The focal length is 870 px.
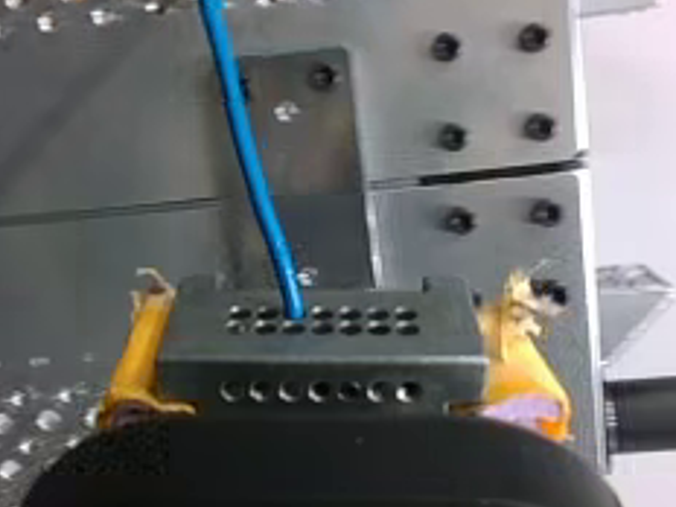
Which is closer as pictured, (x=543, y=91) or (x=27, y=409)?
(x=543, y=91)

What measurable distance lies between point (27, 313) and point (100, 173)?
65 mm

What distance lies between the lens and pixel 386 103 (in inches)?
12.62

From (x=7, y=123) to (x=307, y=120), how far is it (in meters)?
0.12

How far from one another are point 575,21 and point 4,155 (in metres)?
0.22

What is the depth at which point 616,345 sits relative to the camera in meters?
0.35

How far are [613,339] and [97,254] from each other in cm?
20.5

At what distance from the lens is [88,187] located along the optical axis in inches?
13.13

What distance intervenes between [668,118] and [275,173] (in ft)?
0.50

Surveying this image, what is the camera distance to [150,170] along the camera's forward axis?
0.33 m

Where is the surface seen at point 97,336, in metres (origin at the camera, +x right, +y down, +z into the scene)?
(-0.096, 0.033, 0.344)

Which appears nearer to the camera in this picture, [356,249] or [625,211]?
[356,249]

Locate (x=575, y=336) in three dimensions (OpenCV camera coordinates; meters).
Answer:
(0.089, 0.031, 0.330)

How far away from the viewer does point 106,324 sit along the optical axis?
343 mm

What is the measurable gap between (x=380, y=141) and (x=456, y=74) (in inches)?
1.41

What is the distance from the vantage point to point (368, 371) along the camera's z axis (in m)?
0.12

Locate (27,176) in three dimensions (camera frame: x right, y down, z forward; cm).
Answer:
(-11.9, -3.0, 33.5)

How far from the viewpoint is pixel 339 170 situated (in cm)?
32.0

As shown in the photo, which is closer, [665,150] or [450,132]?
[450,132]

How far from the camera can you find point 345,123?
0.32m

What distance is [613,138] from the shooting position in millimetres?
347
